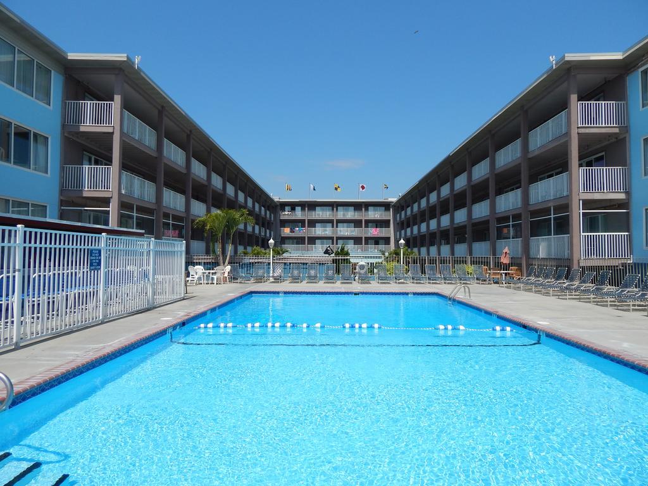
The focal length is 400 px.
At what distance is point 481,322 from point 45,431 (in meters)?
9.59

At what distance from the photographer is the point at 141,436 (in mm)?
4094

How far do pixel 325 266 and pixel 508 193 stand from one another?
10584 millimetres

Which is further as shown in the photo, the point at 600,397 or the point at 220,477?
the point at 600,397

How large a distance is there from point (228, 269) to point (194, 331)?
13119 millimetres

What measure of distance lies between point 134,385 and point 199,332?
366 centimetres

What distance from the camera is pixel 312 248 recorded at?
5212 centimetres

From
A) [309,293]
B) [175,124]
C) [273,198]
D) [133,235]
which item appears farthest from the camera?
[273,198]

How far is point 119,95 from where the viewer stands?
16500 millimetres

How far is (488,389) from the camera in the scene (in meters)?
5.57

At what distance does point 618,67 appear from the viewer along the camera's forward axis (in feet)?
50.5

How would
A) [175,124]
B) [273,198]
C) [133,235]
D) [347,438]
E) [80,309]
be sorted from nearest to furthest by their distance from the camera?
[347,438], [80,309], [133,235], [175,124], [273,198]

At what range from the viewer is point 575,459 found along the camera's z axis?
3.74 metres

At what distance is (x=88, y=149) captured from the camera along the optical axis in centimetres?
1803

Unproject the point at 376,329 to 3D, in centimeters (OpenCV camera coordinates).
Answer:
(128, 209, 971)

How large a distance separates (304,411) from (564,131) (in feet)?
55.1

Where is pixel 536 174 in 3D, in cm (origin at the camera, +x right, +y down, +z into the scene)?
(1187, -380, 2239)

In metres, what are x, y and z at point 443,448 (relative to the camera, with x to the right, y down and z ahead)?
(1.18, 2.03, 3.94)

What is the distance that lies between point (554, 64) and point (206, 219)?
18831 mm

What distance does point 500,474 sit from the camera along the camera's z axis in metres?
3.47

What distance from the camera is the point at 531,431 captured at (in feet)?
14.0

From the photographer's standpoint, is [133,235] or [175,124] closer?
[133,235]

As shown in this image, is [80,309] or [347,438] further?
[80,309]
